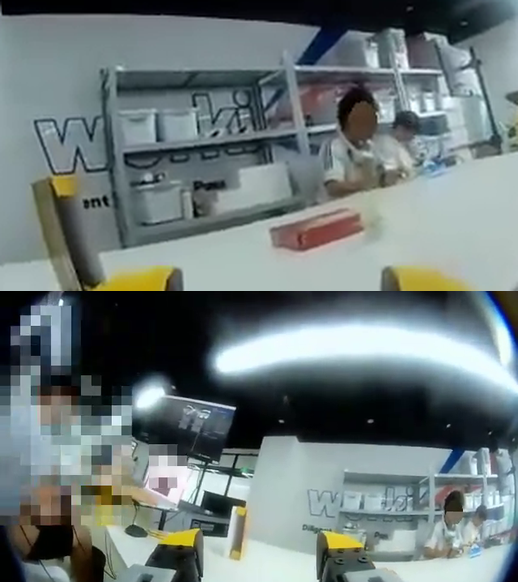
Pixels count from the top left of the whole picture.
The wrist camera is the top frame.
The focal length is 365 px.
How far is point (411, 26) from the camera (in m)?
4.872
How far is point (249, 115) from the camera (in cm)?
350.2
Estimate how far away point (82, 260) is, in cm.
50.0
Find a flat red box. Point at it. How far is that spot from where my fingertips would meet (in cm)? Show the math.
Where the fingertips would meet: at (287, 245), depth ≈ 12.4 cm
Flat red box: at (316, 231), depth ≈ 84.3 cm
Forward = object depth - fingertip depth = 84.3 - 12.4 = 71.9 cm
Right of the fingertips ≈ 5.5 cm
Down from the fingertips ≈ 25.6 cm
Total distance = √(forward² + right² + down²) = √(71.9² + 5.5² + 25.6²) = 76.5 cm
